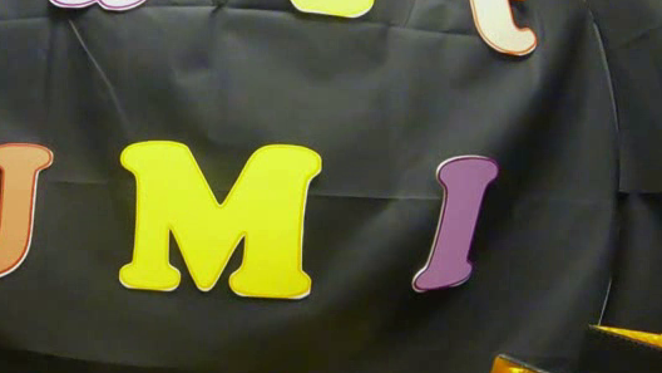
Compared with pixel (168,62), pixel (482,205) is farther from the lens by 220 millimetres.
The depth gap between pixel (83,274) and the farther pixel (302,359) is 152 millimetres.
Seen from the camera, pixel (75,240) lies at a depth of 569 millimetres.
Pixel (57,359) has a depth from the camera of 525 millimetres.
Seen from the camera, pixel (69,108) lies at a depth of 593 millimetres.
